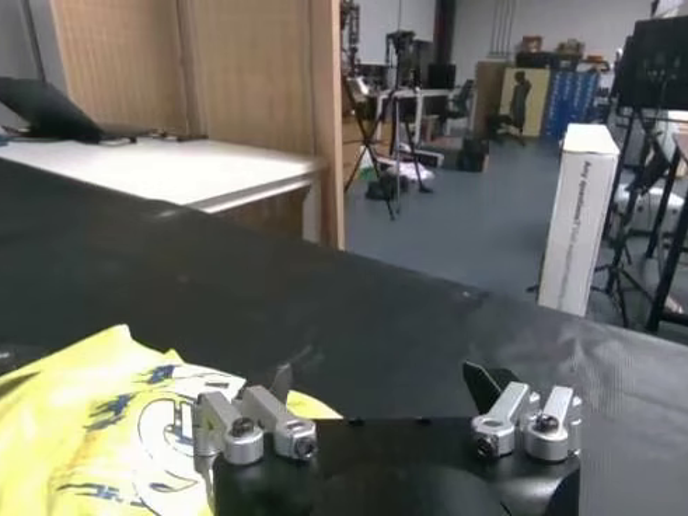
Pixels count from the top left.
**Depth estimate for the bare worktop at pixel x=468, y=337, please. In cm, please. Return JSON.**
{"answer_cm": 47}

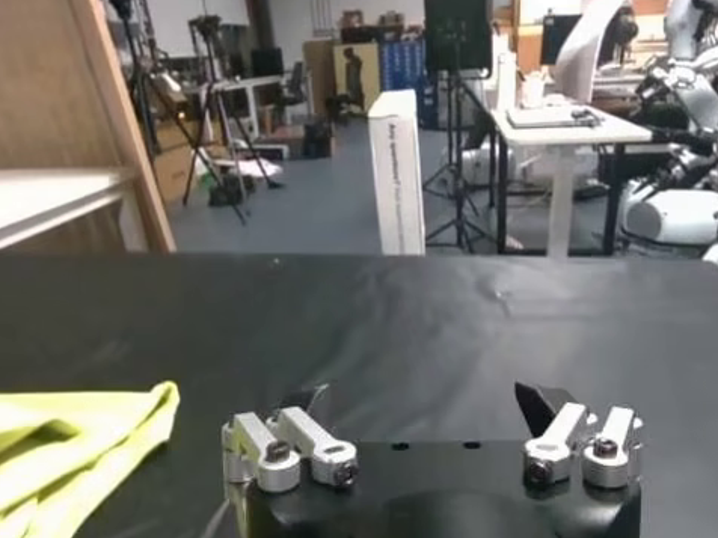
**Depth estimate for the T-shirt at pixel x=38, y=436, please. In cm, please. Return JSON.**
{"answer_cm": 37}

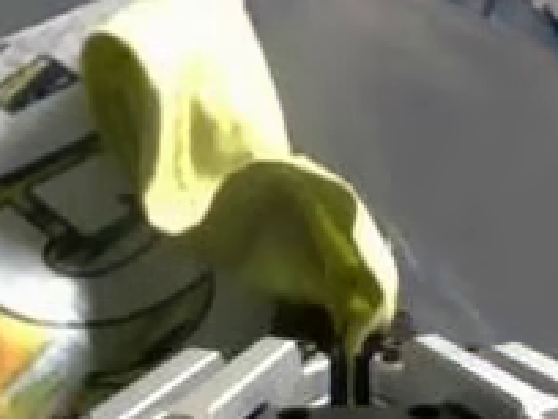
**Depth estimate for point x=373, y=182, please. In cm, please. Return JSON.**
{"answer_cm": 52}

